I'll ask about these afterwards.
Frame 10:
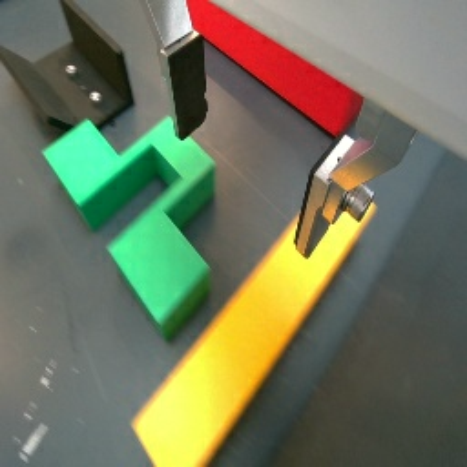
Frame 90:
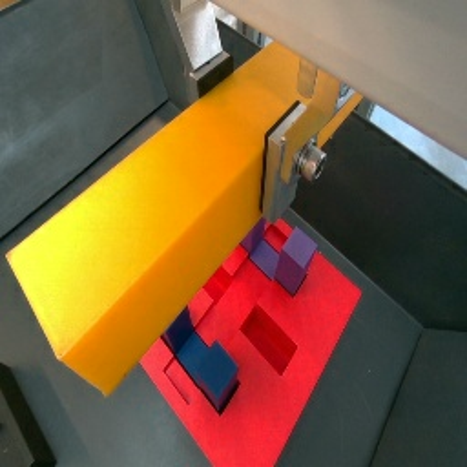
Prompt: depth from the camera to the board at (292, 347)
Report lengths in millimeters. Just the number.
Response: 344

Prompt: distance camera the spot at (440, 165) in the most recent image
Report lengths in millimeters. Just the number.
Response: 565

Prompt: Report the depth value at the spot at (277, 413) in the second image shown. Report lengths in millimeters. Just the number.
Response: 302

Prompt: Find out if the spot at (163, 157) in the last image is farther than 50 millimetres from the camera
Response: Yes.

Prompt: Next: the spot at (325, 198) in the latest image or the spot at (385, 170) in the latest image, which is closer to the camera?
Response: spot at (385, 170) in the latest image

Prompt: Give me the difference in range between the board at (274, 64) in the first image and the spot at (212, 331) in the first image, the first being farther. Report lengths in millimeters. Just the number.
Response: 129

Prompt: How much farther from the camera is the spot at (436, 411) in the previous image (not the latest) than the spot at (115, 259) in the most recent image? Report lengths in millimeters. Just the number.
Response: 54

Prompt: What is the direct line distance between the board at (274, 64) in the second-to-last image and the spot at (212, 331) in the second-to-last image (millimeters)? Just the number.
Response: 231

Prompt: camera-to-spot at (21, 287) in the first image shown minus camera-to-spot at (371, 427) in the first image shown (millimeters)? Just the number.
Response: 72

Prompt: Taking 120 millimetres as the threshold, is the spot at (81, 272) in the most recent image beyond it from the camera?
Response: No.

